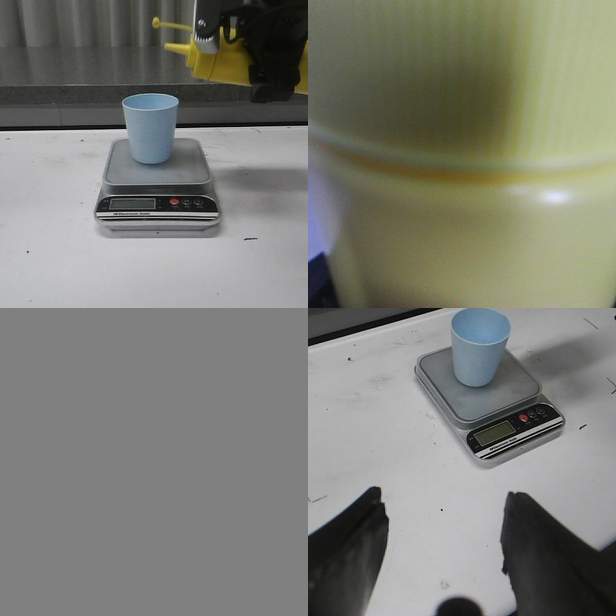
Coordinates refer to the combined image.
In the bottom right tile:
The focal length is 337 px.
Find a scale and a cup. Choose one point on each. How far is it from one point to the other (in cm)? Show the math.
Scale: at (516, 396), depth ≈ 46.4 cm
Cup: at (480, 346), depth ≈ 39.5 cm
Difference in the image plane ≈ 7.6 cm
Depth difference = 46.4 − 39.5 = 6.9 cm
Distance = √(difference in the image plane² + depth difference²) = √(7.6² + 6.9²) = 10.3 cm
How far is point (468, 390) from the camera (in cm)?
46.4
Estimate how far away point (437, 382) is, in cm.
47.0
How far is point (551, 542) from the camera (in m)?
0.085
